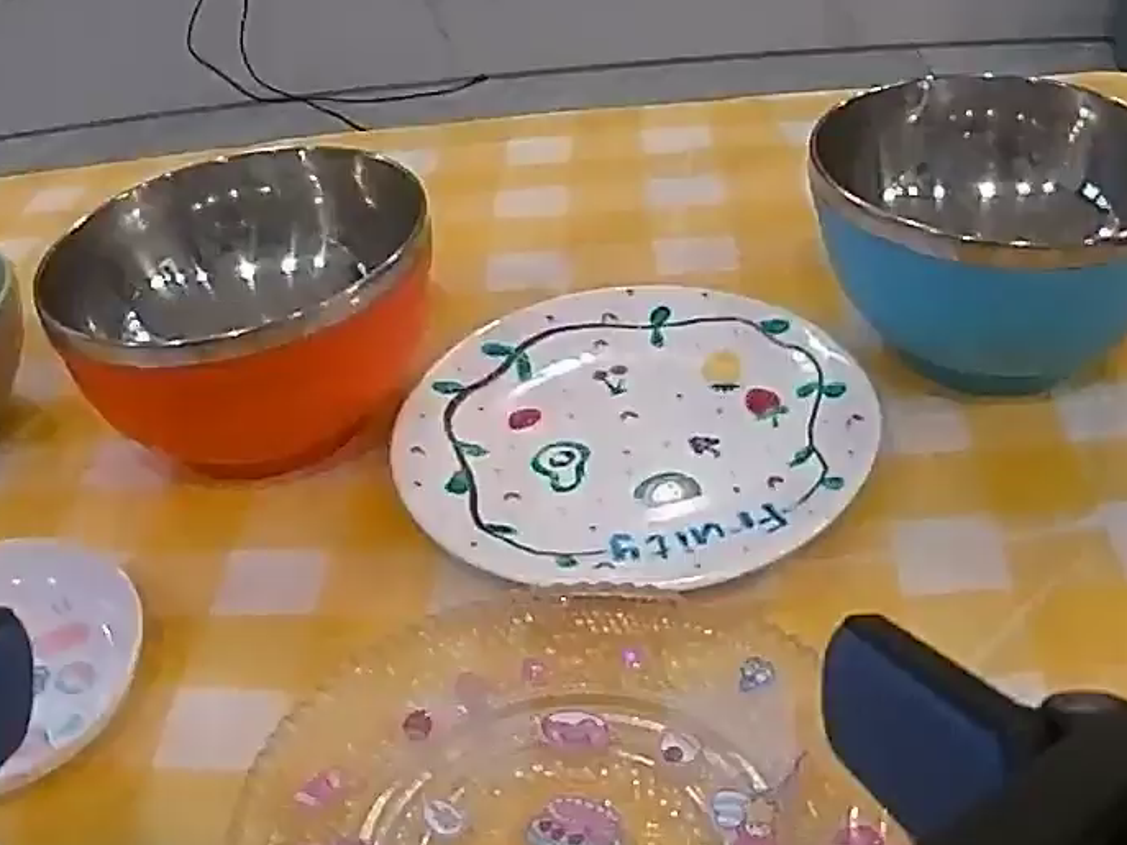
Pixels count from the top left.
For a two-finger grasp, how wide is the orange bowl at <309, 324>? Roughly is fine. About 11 centimetres.
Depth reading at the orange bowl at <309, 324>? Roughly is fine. About 33 centimetres.
